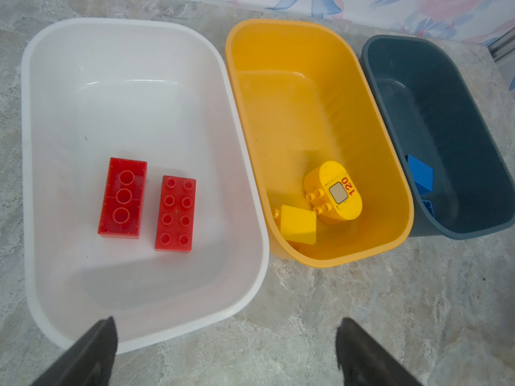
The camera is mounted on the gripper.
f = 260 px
From the camera's view, relative to the dark teal tub @ (x=423, y=78), the white tub @ (x=122, y=51) is on the left.
the depth move for the dark teal tub @ (x=423, y=78) to reach the white tub @ (x=122, y=51), relative to the camera, is closer
In this picture, the yellow-orange tub @ (x=282, y=51) is positioned, with respect to the dark teal tub @ (x=423, y=78), to the left.
